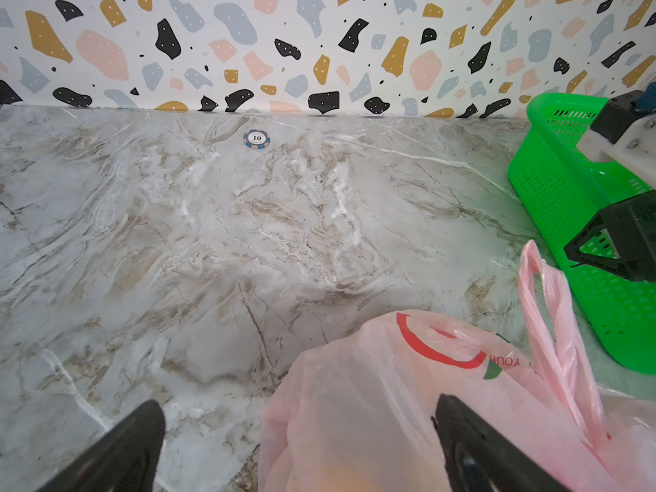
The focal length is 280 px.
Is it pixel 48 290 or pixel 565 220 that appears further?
pixel 565 220

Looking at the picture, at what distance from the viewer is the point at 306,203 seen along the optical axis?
0.369m

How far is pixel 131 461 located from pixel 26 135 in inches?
19.15

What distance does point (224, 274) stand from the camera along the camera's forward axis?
29.3cm

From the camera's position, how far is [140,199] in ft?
1.057

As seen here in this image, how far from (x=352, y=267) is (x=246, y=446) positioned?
19.9 cm

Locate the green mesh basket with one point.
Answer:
(551, 192)

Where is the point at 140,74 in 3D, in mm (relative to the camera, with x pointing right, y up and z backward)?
(-280, 239, -396)

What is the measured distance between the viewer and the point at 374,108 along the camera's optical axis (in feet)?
1.755

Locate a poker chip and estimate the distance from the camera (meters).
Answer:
[257, 140], 0.414 meters

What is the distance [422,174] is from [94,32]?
1.604 ft

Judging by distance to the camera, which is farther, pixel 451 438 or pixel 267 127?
pixel 267 127

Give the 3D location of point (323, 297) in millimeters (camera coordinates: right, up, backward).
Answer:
(-6, -54, -303)

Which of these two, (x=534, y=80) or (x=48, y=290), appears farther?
(x=534, y=80)

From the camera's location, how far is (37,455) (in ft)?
0.601

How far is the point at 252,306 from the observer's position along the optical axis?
0.281m

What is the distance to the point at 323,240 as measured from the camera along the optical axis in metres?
0.343

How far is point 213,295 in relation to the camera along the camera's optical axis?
277 millimetres

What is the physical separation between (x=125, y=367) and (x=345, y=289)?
0.226 metres
